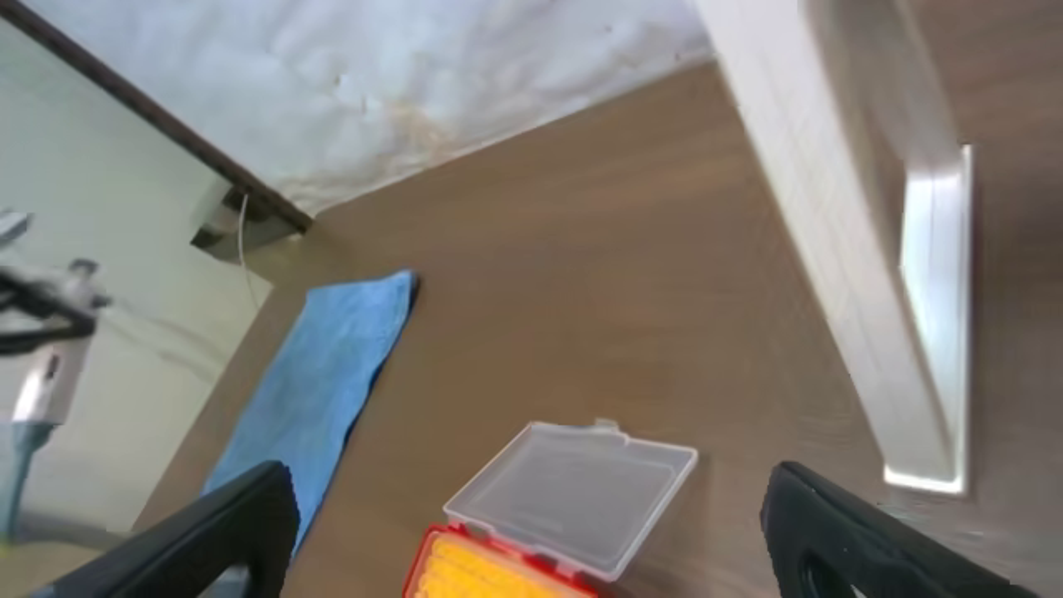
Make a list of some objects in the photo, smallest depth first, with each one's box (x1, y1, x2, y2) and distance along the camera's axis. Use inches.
white metal frame: [696, 0, 972, 495]; 4.8 in
blue cloth: [203, 271, 415, 550]; 24.5 in

